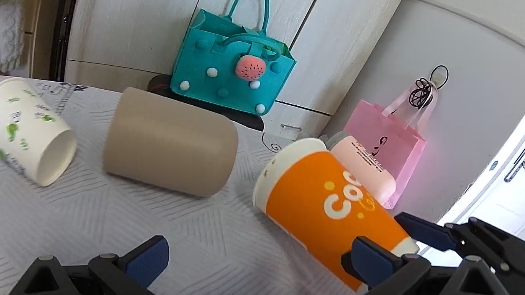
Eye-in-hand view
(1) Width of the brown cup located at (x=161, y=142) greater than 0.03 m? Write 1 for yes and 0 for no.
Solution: 1
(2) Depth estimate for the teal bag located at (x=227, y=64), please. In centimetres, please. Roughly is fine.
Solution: 66 cm.
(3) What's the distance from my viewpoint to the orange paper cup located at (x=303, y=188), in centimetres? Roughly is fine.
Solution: 22 cm.
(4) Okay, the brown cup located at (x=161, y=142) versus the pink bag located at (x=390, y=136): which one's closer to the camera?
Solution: The brown cup.
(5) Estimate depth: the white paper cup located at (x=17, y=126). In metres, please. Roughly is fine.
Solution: 0.15 m.
